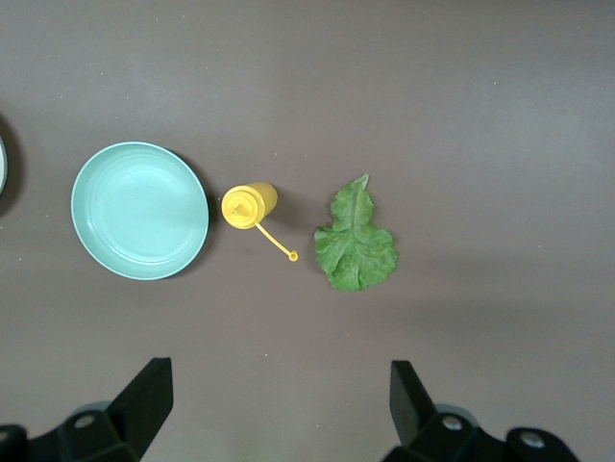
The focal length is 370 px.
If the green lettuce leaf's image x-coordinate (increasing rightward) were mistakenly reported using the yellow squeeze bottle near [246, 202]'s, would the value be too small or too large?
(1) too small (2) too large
1

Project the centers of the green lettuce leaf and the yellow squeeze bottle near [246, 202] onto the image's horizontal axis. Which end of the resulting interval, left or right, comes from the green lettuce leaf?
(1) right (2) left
1

